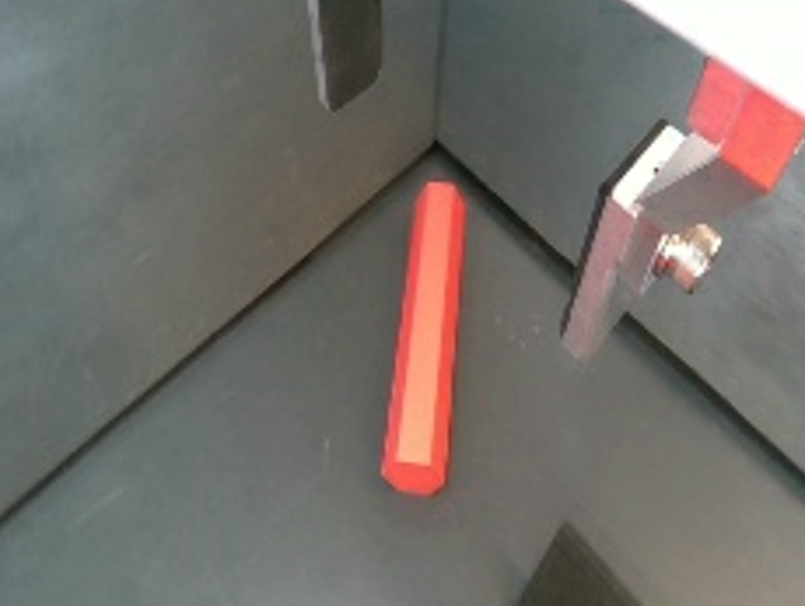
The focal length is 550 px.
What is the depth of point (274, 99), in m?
0.346
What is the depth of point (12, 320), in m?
0.282
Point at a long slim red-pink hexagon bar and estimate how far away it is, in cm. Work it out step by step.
Pixel: (425, 338)
Opposite edges: (401, 337), (457, 341)
Apparent size = √((457 - 401)² + (341 - 337)²) = 56 px
Physical size ≈ 3.3 cm
Depth = focal length × physical size / apparent size = 550 × 3.3 / 56 = 32.4 cm
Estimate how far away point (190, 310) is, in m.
0.326
